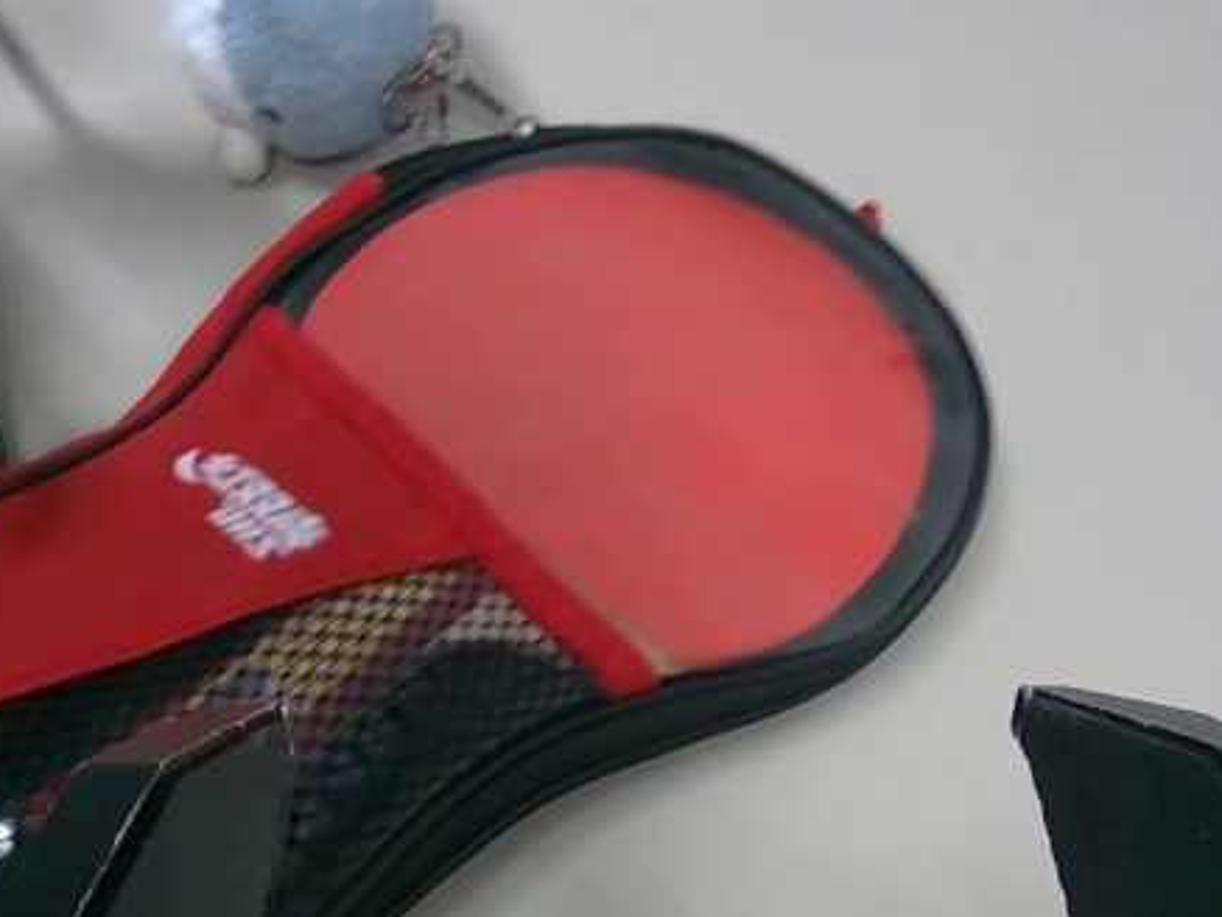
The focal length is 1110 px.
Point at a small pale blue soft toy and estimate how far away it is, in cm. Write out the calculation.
Position in the image: (300, 40)
Edges: (188, 65), (418, 65)
Size in the image = 418 − 188 = 230 px
Physical size ≈ 5.9 cm
Distance = focal length × physical size ÷ size in the image = 1110 × 5.9 ÷ 230 = 28.5 cm
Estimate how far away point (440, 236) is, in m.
0.274
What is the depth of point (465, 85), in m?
0.319
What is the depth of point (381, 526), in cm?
21.8
